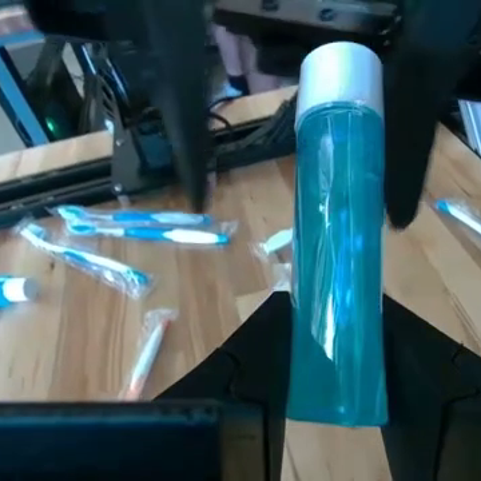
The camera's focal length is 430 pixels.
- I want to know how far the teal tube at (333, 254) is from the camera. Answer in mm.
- 88 mm
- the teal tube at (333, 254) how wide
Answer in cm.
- 1.9 cm
